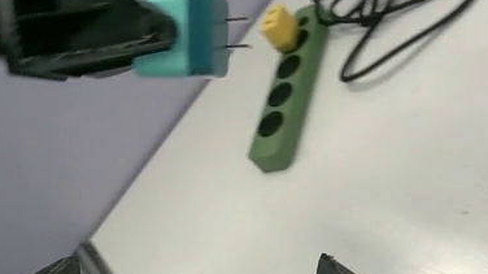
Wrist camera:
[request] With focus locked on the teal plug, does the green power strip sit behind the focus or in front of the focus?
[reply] behind the focus
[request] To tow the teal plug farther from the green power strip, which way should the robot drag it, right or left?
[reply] left
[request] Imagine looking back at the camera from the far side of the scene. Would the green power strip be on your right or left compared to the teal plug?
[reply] left
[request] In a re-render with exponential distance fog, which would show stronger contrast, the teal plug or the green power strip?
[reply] the teal plug
